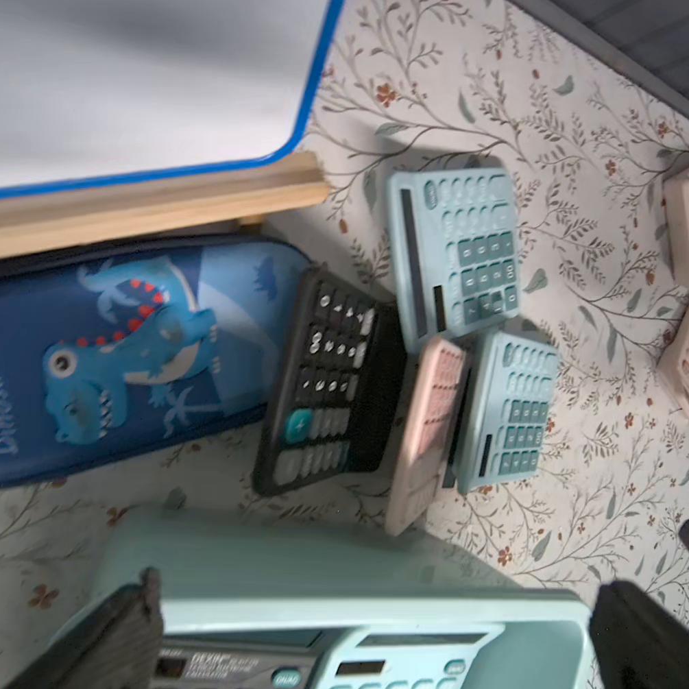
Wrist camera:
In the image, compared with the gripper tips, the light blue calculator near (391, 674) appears lower.
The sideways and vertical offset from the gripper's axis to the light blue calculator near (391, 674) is 1.4 cm right and 22.5 cm down.
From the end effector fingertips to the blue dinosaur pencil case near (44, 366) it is 21.1 cm.
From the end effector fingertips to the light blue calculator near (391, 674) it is 25.2 cm.
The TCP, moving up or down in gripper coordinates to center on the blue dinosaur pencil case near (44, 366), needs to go 2.3 cm down.
